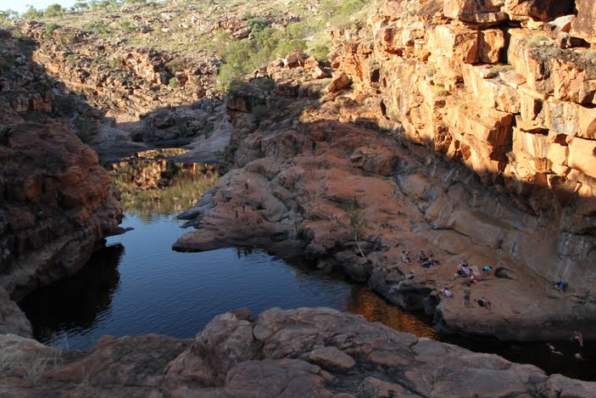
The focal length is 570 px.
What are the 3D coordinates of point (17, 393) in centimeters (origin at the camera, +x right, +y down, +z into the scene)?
(-500, 345, 1032)

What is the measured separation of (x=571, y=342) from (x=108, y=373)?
1753 cm

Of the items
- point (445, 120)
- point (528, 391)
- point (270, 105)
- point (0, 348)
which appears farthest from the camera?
point (270, 105)

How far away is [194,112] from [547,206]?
59.3 m

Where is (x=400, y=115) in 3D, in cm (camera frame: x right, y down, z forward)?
(646, -525, 3616)

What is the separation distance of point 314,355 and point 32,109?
115ft

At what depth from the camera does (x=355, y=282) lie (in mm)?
28849

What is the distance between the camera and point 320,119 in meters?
42.5

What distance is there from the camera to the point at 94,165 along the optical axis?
34.1m

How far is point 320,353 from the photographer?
9.82 meters

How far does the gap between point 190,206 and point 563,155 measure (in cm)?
3030

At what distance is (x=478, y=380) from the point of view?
9.40m

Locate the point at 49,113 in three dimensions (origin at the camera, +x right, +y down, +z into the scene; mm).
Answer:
(-19770, -6822, 45019)

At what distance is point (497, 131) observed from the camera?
26438 millimetres

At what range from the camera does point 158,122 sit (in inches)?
2962

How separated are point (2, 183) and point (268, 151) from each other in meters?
22.4

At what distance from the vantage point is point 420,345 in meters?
10.5

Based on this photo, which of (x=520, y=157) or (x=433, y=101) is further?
(x=433, y=101)

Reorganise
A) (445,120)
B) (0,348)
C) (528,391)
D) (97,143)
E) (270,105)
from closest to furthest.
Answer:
(528,391), (0,348), (445,120), (270,105), (97,143)

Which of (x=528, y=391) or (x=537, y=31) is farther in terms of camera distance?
(x=537, y=31)

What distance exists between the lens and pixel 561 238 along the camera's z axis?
24.3 metres

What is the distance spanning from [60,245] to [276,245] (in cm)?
1203

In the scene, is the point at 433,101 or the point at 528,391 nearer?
the point at 528,391
